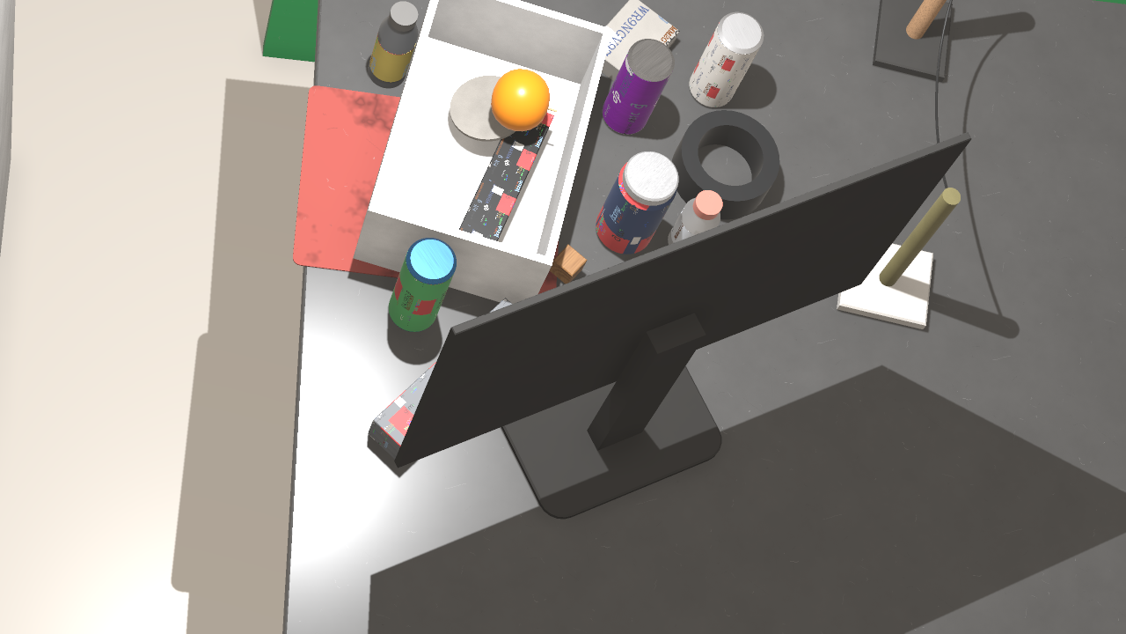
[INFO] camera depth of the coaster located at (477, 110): 2.83 m
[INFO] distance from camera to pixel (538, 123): 2.80 m
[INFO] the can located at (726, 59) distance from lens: 2.84 m
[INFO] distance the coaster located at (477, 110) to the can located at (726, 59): 0.28 m
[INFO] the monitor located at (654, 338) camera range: 2.49 m
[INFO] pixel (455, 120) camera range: 2.83 m
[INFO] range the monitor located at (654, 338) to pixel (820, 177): 0.52 m
